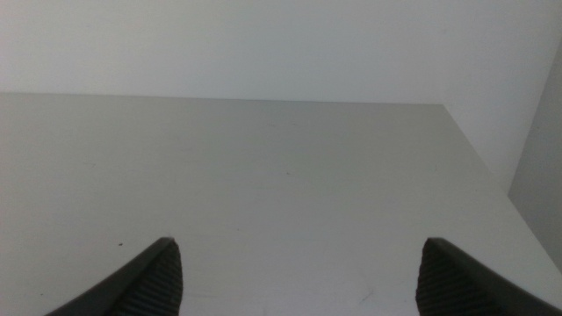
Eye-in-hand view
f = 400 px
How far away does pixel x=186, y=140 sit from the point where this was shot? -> 52.2 cm
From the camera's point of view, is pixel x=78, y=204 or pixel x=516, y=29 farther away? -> pixel x=516, y=29
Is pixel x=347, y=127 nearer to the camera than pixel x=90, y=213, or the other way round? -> pixel x=90, y=213
